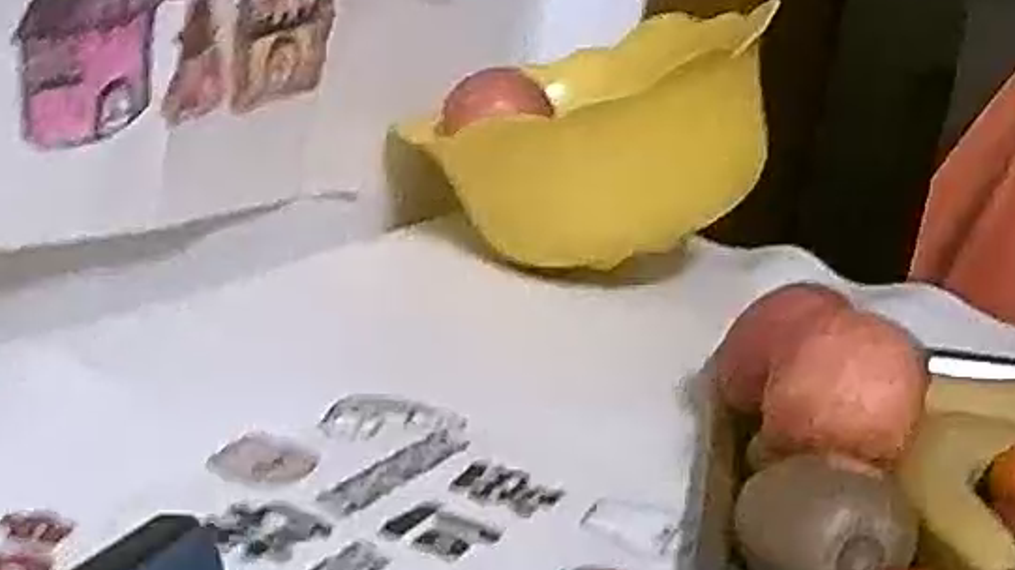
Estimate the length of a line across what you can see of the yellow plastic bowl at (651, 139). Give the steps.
Real span ≈ 16.9 cm
Opposite edges: (466, 212), (760, 94)
Span in the image = sqrt((760 - 466)^2 + (212 - 94)^2) = 317 px
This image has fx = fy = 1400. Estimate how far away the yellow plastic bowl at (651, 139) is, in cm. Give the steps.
Distance = focal length * real span / span in the image = 1400 * 16.9 / 317 = 74.6 cm
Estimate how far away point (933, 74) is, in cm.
111.8
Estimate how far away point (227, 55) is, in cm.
61.5
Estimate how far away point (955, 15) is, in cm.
110.6
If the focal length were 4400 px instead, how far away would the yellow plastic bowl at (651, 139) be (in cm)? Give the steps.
Distance = focal length * real span / span in the image = 4400 * 16.9 / 317 = 234.6 cm
